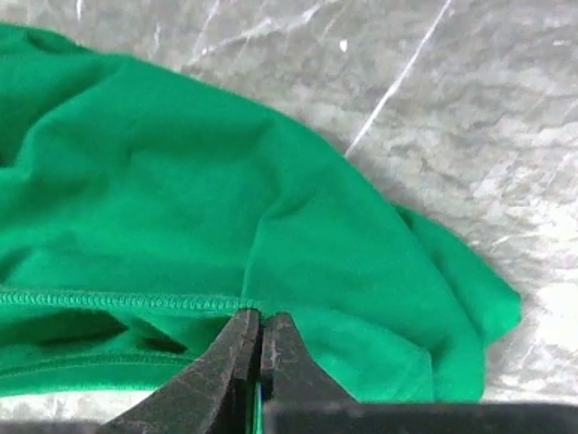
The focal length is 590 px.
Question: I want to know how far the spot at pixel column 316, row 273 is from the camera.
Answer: 295 millimetres

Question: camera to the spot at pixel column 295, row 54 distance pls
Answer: 319 millimetres

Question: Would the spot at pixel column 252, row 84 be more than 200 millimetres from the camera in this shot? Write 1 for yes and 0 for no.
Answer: 1

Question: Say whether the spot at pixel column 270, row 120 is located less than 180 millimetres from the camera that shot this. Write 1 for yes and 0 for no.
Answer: 0

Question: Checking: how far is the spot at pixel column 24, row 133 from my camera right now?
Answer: 333 millimetres

